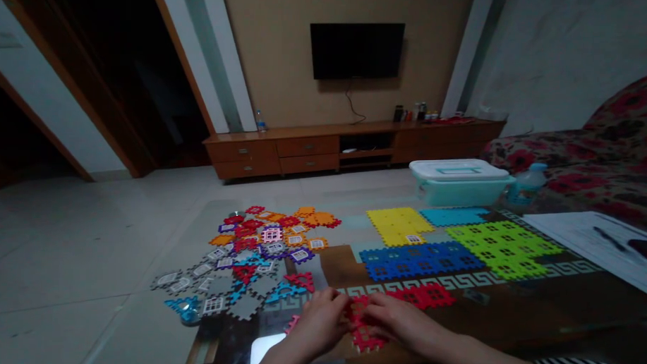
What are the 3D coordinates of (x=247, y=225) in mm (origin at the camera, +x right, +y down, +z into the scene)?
(-218, 164, 621)

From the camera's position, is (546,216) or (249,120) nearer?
(546,216)

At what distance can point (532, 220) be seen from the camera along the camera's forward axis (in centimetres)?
61.9

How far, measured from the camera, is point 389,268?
17.31 inches

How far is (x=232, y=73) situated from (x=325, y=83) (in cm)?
72.9

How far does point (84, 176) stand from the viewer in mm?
2303

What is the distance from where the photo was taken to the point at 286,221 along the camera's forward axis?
63.6 cm

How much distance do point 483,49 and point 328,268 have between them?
2.631m

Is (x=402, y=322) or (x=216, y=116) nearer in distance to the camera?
(x=402, y=322)

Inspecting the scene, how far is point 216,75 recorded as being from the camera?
1.764 m

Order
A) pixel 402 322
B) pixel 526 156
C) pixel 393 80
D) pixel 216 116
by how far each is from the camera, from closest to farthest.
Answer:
pixel 402 322, pixel 526 156, pixel 216 116, pixel 393 80

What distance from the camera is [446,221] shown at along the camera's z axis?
0.613 m

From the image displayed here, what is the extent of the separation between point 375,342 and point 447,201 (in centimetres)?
53.7

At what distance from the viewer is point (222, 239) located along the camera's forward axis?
0.565 m

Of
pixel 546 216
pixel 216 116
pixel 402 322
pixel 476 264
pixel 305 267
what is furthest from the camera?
pixel 216 116

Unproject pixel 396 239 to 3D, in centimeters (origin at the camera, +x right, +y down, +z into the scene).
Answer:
(18.2, 18.9, 53.7)

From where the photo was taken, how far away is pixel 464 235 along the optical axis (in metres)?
0.546

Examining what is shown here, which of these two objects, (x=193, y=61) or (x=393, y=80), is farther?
(x=393, y=80)

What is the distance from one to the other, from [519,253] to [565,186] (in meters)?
0.776

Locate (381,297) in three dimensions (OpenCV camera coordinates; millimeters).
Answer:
(90, 236, 319)

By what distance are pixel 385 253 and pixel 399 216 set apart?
0.646ft

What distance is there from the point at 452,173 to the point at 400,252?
1.264 ft

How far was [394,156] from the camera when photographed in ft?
6.822
